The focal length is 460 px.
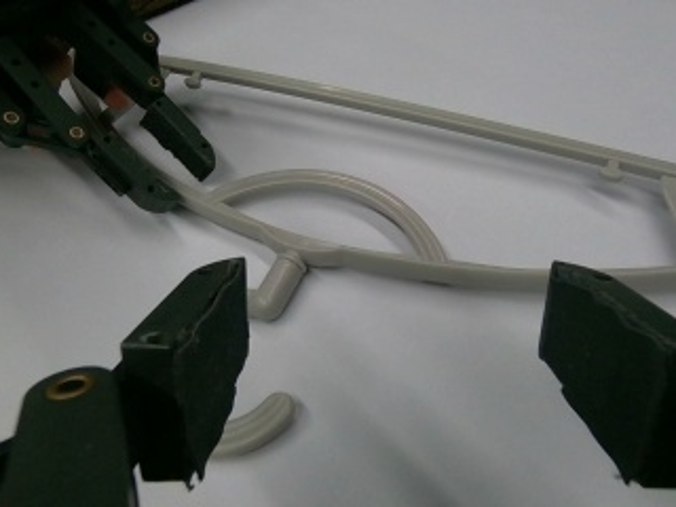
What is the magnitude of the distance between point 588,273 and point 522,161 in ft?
0.522

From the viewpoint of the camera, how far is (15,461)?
0.052 m

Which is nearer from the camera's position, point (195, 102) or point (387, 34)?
point (195, 102)

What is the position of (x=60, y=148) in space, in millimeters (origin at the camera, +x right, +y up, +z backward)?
(-119, 45, -200)

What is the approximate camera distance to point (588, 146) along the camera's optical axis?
0.749ft

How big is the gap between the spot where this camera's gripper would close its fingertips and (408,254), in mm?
93

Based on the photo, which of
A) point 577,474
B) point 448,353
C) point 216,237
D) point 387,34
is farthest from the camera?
point 387,34

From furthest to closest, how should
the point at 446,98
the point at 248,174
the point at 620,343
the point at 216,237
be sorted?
1. the point at 446,98
2. the point at 248,174
3. the point at 216,237
4. the point at 620,343

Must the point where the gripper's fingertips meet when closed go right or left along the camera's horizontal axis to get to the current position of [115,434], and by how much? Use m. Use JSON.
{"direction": "left", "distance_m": 0.039}

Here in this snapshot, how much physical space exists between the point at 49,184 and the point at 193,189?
8.9 cm

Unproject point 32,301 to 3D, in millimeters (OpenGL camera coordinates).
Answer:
(-135, -21, -206)

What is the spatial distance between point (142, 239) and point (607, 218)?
0.714ft

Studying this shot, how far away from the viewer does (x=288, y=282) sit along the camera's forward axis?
192 millimetres

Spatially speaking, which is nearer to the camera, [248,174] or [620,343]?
[620,343]

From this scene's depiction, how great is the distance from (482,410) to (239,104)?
228 mm

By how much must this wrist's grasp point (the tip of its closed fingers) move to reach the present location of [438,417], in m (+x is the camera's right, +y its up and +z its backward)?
(0.023, -0.050, -0.044)

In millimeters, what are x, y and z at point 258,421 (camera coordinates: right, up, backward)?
(-27, -58, -159)

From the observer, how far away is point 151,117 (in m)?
0.223

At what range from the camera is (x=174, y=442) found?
7.0cm

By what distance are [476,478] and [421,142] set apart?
0.558ft

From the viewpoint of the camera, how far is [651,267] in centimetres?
18.6

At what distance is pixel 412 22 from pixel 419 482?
316 mm

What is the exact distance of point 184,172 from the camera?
0.251 m

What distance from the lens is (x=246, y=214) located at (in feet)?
0.747

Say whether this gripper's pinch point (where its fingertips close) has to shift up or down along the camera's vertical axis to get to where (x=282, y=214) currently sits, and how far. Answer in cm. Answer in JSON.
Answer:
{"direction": "up", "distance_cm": 2.6}

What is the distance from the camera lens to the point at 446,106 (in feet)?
0.886
